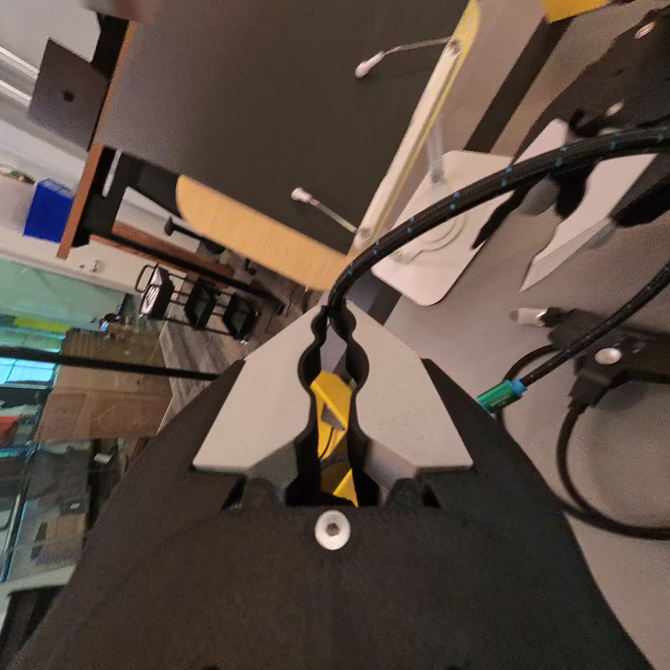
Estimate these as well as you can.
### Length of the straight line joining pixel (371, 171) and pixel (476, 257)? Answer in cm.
19.3

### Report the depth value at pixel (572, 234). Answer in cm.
19.1

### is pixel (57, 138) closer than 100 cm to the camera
no

